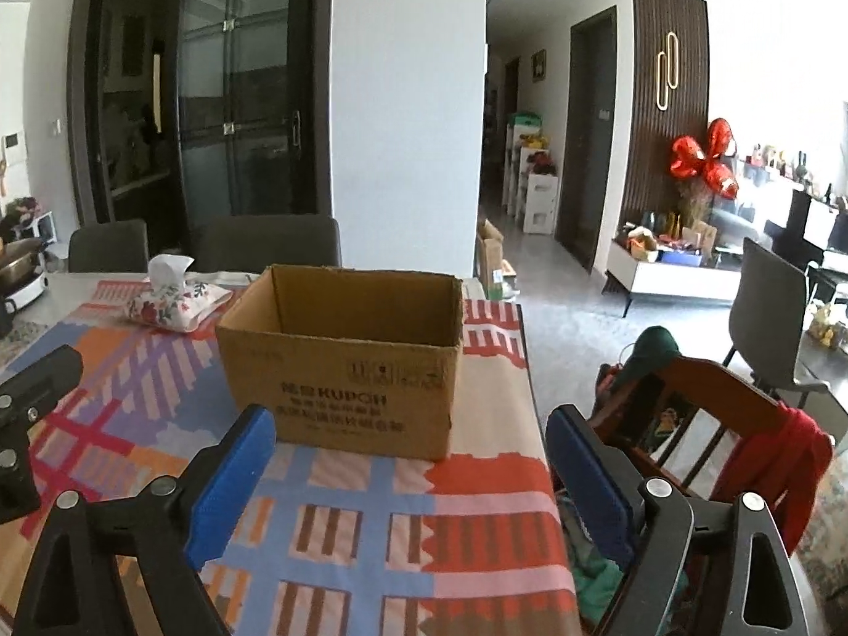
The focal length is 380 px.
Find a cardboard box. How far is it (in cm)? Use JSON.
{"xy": [351, 357], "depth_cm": 31.5}
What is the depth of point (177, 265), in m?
0.587
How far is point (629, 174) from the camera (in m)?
2.085
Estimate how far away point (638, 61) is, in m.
1.721
